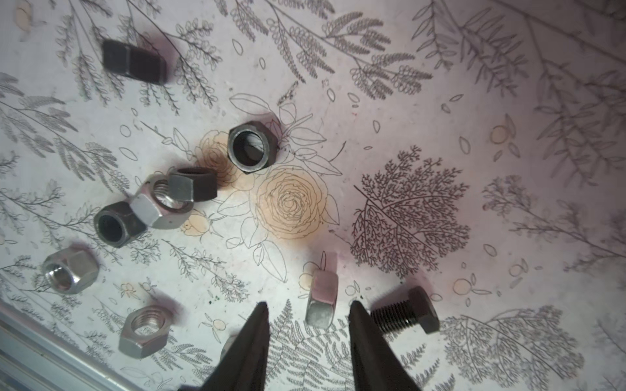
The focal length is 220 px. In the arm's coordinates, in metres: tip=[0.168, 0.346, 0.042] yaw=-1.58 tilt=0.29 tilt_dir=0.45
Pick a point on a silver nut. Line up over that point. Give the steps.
Silver nut: at (321, 298)
Spot straight below the gripper: (309, 304)
Error right in the picture ≈ 0.006 m
Error up in the picture ≈ 0.003 m
Picture right, in the arm's axes = (cos(yaw), sin(yaw)) = (cos(-1.58), sin(-1.58)) = (-0.009, -1.000)
Picture up, in the arm's axes = (-sin(yaw), cos(yaw)) = (1.000, -0.009)
Move = error right * picture right + error up * picture up = 0.006 * (-0.009, -1.000) + 0.003 * (1.000, -0.009) = (0.003, -0.006) m
Goal = tip + move = (0.168, 0.346) + (0.003, -0.006) = (0.171, 0.340) m
Length of the move = sqrt(0.003^2 + (-0.006)^2) = 0.007 m
Lined up before the move (within 0.02 m)? 0.007 < 0.02, so yes
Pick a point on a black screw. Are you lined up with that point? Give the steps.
Black screw: at (406, 312)
Spot straight below the gripper: (309, 304)
Error right in the picture ≈ 0.047 m
Error up in the picture ≈ -0.010 m
Picture right, in the arm's axes = (cos(yaw), sin(yaw)) = (cos(-1.58), sin(-1.58)) = (-0.009, -1.000)
Picture up, in the arm's axes = (-sin(yaw), cos(yaw)) = (1.000, -0.009)
Move = error right * picture right + error up * picture up = 0.047 * (-0.009, -1.000) + (-0.010) * (1.000, -0.009) = (-0.010, -0.047) m
Goal = tip + move = (0.168, 0.346) + (-0.010, -0.047) = (0.158, 0.299) m
Length of the move = sqrt((-0.010)^2 + (-0.047)^2) = 0.048 m
Lined up (within 0.02 m)? 0.048 >= 0.02, so no
